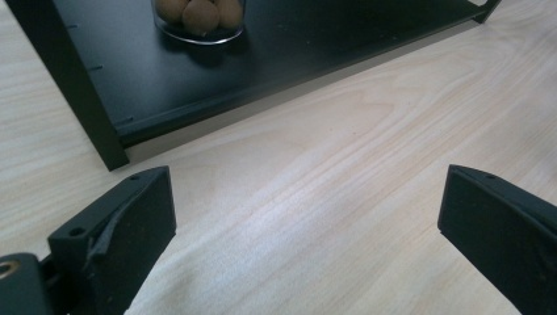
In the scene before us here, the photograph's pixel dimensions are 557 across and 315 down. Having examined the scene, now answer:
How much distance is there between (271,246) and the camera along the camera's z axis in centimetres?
12.6

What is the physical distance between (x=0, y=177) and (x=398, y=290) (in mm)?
182

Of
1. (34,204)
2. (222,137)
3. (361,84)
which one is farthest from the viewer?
(361,84)

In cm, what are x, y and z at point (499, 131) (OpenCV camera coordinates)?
(15.5, -1.8, 19.8)

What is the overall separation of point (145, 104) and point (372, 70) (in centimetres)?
16.5

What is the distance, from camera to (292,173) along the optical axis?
151mm

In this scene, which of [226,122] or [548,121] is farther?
[548,121]

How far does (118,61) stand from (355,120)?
0.487 feet

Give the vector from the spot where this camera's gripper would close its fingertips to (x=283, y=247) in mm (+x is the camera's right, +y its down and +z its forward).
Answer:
(-8, 32, 13)

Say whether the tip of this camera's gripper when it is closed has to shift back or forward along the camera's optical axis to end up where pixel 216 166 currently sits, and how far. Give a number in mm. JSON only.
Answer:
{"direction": "forward", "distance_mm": 33}

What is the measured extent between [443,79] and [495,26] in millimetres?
152

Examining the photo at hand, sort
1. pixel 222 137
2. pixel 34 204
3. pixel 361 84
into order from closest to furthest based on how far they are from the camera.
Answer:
pixel 34 204 < pixel 222 137 < pixel 361 84

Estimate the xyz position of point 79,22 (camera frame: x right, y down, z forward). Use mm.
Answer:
(-130, -88, 184)

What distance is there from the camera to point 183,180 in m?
0.139

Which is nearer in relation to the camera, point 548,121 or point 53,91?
point 53,91

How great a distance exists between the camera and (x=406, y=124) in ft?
0.617

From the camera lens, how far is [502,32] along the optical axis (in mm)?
299

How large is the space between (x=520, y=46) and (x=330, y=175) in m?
0.281

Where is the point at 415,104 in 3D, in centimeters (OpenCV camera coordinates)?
(9.8, -3.8, 20.2)

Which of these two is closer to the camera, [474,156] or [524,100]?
[474,156]

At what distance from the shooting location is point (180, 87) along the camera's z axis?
0.162m

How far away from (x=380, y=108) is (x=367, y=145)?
0.038 metres

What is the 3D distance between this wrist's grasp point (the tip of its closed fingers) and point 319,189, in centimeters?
3.7

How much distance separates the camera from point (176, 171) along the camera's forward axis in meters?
0.142

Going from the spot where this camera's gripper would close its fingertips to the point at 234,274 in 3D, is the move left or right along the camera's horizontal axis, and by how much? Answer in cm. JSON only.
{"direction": "left", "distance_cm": 2.8}

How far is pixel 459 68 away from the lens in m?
0.241

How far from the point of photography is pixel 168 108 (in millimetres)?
151
